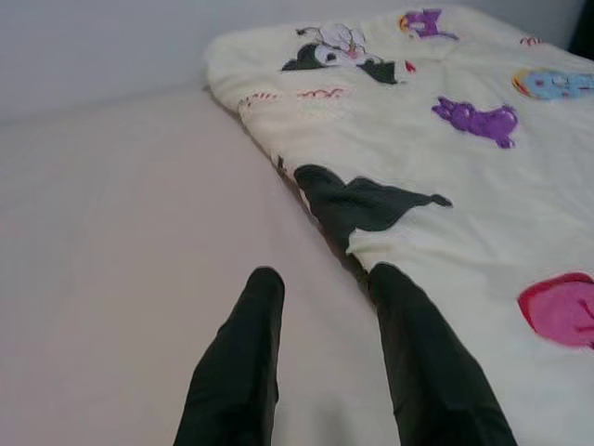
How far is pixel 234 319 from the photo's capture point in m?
0.082

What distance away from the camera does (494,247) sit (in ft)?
0.949

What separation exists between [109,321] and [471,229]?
1.026 ft

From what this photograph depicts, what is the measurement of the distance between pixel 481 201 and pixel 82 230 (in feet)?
1.371

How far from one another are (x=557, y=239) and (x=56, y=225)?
0.507 metres

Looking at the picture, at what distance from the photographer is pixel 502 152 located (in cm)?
40.3

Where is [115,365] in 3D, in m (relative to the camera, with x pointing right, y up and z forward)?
(-0.143, -0.111, 0.294)

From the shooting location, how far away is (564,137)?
0.427m

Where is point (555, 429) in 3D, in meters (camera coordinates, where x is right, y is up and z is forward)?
(0.132, -0.106, 0.195)

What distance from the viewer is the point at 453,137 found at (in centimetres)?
42.7

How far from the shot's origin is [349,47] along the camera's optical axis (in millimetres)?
691

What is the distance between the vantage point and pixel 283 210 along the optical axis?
0.419 meters

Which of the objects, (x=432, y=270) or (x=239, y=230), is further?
(x=239, y=230)

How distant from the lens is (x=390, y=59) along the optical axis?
65.5 centimetres

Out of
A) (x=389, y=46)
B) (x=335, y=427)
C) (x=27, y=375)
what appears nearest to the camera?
(x=335, y=427)

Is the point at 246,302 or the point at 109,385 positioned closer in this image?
the point at 246,302

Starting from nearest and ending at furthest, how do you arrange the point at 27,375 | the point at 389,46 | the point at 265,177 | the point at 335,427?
the point at 335,427
the point at 27,375
the point at 265,177
the point at 389,46

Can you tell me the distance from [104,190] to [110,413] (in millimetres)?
309

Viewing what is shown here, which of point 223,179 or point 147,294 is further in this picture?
point 223,179

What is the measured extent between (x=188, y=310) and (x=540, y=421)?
0.259 m

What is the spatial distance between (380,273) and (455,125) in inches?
16.05

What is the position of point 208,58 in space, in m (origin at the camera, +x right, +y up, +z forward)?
(-0.165, 0.300, 0.685)

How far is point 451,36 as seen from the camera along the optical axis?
725 mm
